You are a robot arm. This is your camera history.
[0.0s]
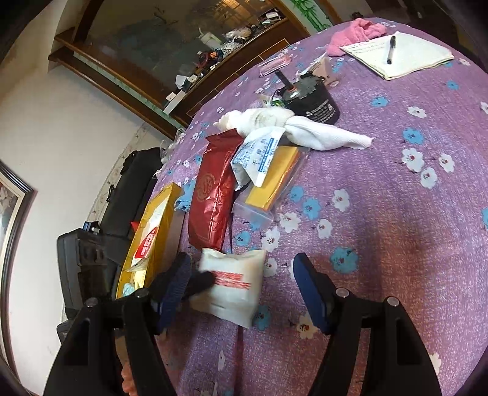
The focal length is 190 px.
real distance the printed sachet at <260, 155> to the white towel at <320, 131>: 66 mm
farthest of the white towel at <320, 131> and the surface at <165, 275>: the white towel at <320, 131>
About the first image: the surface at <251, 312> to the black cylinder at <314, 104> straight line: 224 mm
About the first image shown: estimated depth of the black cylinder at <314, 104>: 177 mm
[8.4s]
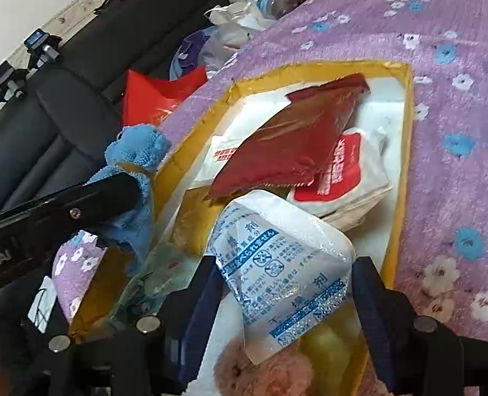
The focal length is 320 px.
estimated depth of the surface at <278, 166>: 180 mm
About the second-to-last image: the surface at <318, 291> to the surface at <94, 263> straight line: 194 mm
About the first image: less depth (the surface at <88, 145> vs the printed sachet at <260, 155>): the printed sachet at <260, 155>
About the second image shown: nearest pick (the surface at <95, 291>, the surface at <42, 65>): the surface at <95, 291>
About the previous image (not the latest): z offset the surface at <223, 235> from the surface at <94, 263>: 86 mm
